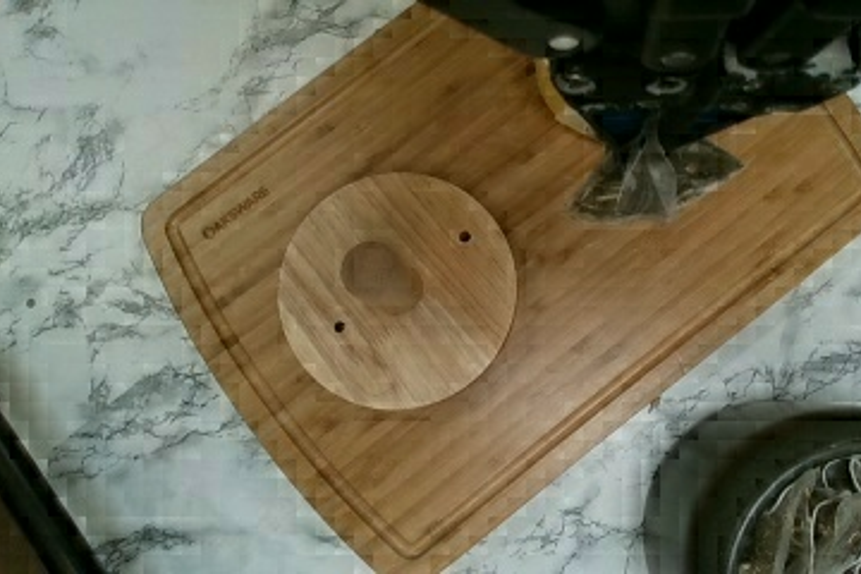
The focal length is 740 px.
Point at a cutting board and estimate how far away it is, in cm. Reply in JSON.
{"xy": [288, 132], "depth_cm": 48.6}
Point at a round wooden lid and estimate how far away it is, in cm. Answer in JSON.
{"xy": [398, 290], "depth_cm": 38.2}
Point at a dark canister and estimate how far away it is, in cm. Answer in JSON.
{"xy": [709, 477], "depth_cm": 34.5}
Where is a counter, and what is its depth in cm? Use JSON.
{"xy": [87, 82], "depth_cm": 51.9}
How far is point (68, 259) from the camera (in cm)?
50.0
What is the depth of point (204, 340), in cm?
47.1
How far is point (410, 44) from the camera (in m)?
0.494
